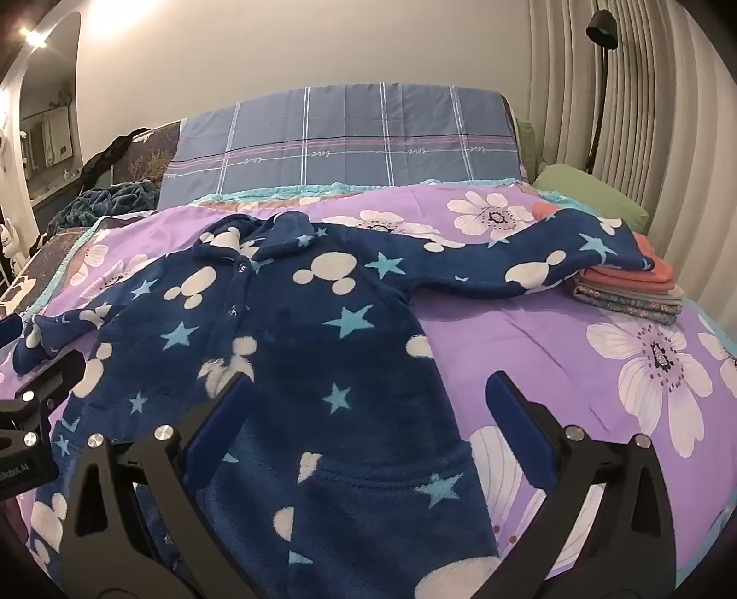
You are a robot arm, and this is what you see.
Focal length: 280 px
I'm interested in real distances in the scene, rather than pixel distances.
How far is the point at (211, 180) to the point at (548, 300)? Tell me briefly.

~105.2 cm

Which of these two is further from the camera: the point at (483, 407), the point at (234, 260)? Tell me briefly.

The point at (234, 260) is further.

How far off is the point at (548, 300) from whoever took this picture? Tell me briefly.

About 28.9 cm.

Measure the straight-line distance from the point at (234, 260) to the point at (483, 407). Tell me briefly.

~36.0 cm

